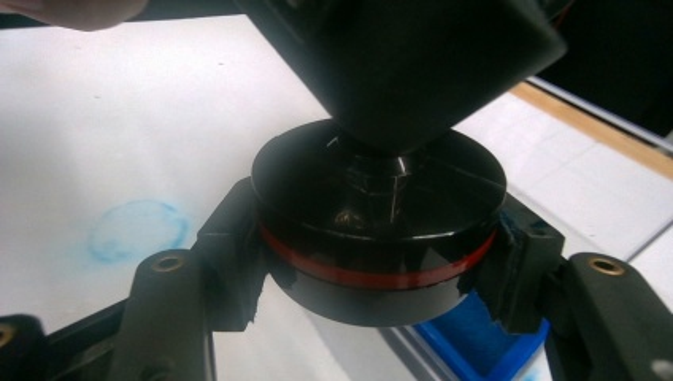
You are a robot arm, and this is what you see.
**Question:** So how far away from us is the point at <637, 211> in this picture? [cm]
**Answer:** 26.2 cm

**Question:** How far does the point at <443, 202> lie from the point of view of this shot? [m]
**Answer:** 0.079 m

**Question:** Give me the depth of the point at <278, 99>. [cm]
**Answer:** 30.8 cm

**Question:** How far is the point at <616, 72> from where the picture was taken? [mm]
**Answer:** 1386 mm

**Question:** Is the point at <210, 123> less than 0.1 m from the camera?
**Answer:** no

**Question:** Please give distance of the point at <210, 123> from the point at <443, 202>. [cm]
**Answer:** 23.2 cm

